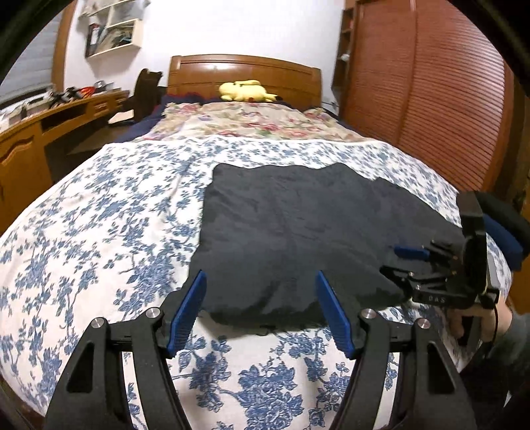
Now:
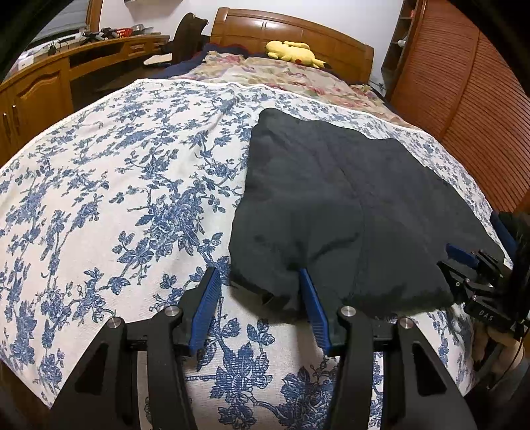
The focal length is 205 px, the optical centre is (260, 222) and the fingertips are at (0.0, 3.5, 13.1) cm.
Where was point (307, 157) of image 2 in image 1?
[247, 208]
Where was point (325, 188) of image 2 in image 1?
[255, 234]
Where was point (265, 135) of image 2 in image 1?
[213, 195]
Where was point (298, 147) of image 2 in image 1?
[240, 200]
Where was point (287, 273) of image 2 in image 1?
[227, 303]
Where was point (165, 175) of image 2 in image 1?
[142, 241]
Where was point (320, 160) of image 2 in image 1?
[258, 208]
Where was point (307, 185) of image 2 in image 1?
[243, 234]
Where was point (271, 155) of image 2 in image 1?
[217, 214]
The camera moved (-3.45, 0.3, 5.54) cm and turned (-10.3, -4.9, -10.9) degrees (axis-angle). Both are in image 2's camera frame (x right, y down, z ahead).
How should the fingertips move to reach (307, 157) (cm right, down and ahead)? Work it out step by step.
Match in image 1: (247, 208)
Lens distortion: too large to triangulate
Depth ≈ 18.9 cm
Right of the camera ≈ 4.7 cm
Down from the camera ≈ -6.3 cm
From the fingertips = (right, down, depth) - fingertips = (4.7, -6.3, 18.9) - (0.0, 3.5, 13.1) = (4.7, -9.8, 5.8) cm
Between the fingers? no
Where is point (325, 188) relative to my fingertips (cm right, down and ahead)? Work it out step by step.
Match in image 1: (255, 234)
Lens distortion: too large to triangulate
Depth ≈ 15.0 cm
Right of the camera ≈ 5.0 cm
Down from the camera ≈ -2.6 cm
From the fingertips = (right, down, depth) - fingertips = (5.0, -2.6, 15.0) - (0.0, 3.5, 13.1) = (5.0, -6.1, 1.9) cm
Between the fingers? no
